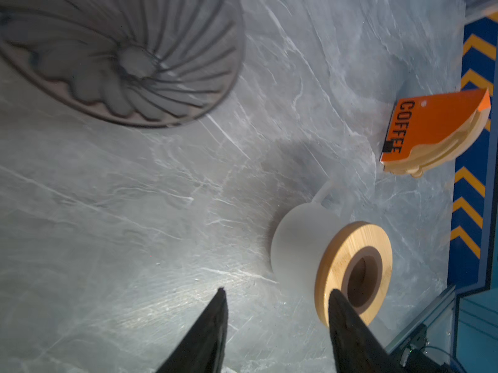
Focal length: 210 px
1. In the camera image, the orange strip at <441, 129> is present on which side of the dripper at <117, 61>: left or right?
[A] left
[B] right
[B] right
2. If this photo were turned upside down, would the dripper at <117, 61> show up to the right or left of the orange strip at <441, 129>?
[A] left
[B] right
[B] right
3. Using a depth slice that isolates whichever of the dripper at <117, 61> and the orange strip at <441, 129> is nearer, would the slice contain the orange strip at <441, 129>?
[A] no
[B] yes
[A] no
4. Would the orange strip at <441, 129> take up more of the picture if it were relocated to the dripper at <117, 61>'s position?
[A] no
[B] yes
[B] yes
